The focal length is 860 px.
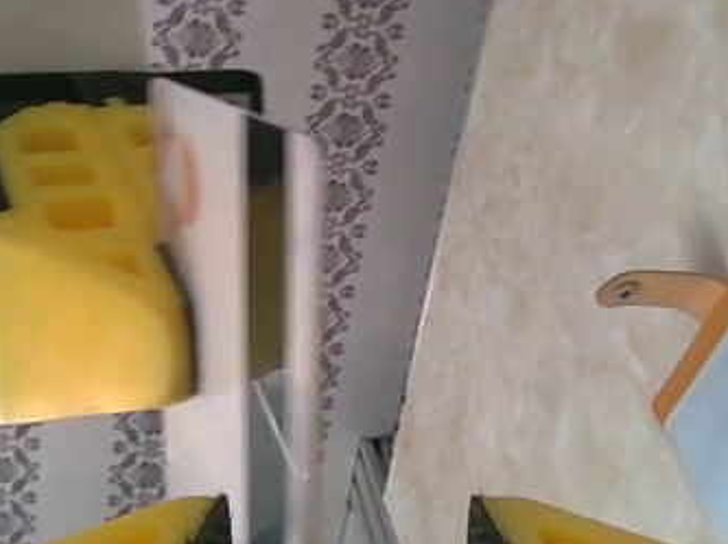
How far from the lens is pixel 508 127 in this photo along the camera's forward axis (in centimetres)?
56.3

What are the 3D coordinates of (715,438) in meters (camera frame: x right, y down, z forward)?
(0.129, 0.060, 0.320)

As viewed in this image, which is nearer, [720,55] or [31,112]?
[31,112]

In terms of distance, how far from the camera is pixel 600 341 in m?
0.432

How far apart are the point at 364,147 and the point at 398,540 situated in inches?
12.88

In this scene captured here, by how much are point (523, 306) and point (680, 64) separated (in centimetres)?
18.7

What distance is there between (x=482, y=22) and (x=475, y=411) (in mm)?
333

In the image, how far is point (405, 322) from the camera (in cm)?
81.6

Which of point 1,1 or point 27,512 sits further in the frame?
point 27,512

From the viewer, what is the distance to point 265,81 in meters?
0.705

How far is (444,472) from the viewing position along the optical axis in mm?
625

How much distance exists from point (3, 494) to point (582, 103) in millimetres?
622

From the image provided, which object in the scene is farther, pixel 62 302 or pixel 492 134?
pixel 492 134

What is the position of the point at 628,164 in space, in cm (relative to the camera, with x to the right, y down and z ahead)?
(12.8, -5.2, 41.5)

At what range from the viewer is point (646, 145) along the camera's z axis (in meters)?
0.401

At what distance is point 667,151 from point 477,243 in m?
0.224

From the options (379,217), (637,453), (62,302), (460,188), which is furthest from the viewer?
(379,217)

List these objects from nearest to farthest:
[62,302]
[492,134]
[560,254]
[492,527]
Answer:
[492,527], [62,302], [560,254], [492,134]

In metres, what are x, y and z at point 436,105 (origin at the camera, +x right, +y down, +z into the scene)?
(0.062, -0.144, 0.739)

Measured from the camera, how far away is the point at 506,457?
52.8 centimetres

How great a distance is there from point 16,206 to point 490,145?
489mm

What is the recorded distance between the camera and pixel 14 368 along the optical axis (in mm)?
128

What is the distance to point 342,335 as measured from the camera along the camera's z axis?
0.809m
